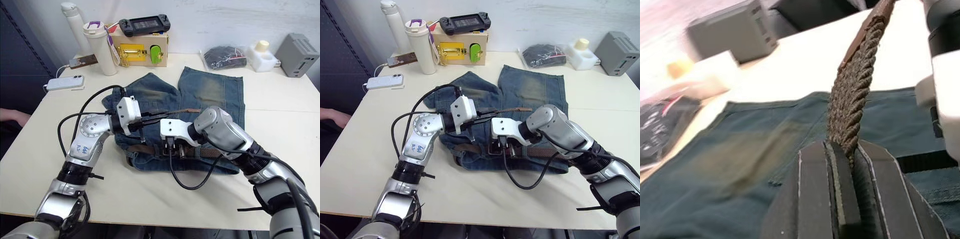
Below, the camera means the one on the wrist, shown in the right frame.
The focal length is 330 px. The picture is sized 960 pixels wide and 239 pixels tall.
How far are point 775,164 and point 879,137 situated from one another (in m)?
0.12

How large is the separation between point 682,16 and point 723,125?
0.40 m

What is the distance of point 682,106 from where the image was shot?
61.7 centimetres

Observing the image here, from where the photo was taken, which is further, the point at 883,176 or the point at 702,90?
the point at 702,90

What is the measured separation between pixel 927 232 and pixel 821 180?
24 mm

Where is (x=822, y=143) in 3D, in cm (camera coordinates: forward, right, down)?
(8.4, 0.6, 0.6)

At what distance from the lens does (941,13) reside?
0.458 ft

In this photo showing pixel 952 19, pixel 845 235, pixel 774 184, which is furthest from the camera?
pixel 774 184

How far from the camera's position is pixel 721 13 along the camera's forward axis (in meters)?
0.80

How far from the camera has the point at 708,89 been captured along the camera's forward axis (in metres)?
0.72

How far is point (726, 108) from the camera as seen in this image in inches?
22.28

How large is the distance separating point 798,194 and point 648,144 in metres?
0.52

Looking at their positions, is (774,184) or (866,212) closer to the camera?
(866,212)

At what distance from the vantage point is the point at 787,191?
0.07 meters

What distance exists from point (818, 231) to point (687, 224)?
276 mm

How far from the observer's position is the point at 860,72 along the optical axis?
9.8cm

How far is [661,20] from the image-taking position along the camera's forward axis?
29.34 inches

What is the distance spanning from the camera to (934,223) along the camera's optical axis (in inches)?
2.41

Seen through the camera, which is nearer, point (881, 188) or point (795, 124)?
point (881, 188)

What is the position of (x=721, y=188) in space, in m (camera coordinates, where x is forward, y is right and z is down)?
(0.357, -0.086, 0.077)

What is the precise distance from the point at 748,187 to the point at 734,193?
16 millimetres

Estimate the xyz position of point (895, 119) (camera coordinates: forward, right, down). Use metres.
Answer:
(0.341, 0.101, 0.000)

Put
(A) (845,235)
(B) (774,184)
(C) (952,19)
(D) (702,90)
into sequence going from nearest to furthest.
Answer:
1. (A) (845,235)
2. (C) (952,19)
3. (B) (774,184)
4. (D) (702,90)
